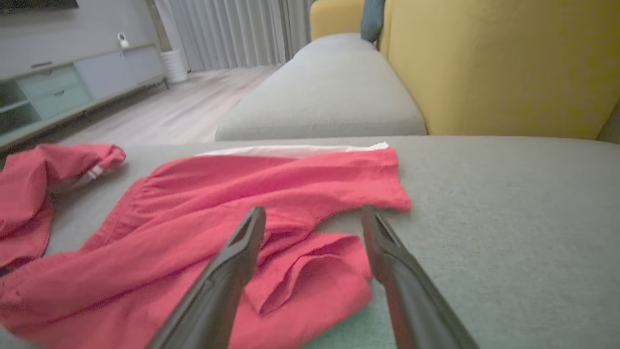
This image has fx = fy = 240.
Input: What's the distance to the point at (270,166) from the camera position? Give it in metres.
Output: 0.291 m.
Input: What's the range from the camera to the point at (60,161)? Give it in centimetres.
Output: 30.6 cm.
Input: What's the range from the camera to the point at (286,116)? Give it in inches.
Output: 23.9 in.
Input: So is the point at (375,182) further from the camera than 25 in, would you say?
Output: No.
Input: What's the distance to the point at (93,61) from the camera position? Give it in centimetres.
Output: 191.2 cm.
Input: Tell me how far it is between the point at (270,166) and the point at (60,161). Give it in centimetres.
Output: 28.6 cm.
